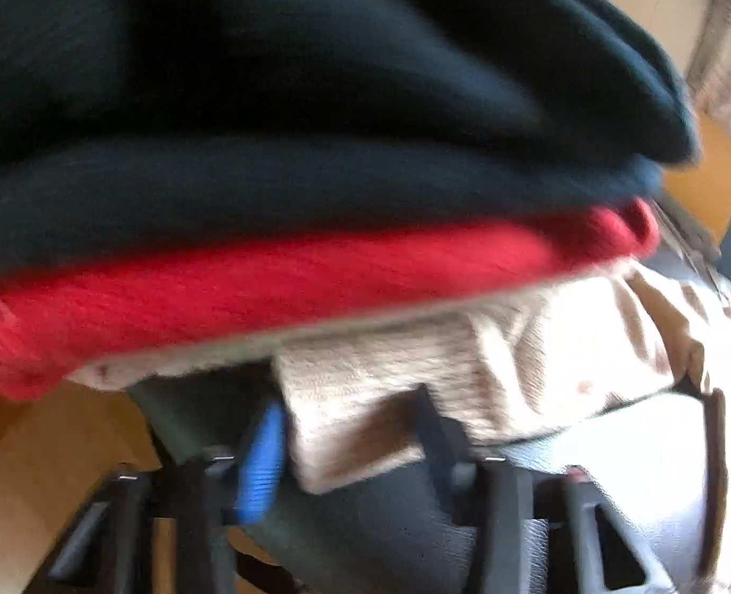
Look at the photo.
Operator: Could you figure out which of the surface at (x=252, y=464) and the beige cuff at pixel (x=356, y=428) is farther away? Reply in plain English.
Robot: The beige cuff at pixel (x=356, y=428).
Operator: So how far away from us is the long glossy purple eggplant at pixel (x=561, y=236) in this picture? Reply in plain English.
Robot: I can't answer that: there isn't a long glossy purple eggplant in the photo.
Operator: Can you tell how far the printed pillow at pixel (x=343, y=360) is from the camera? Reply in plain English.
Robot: This photo doesn't show any printed pillow.
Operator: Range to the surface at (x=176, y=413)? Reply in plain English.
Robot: Roughly 5.3 inches from the viewpoint.
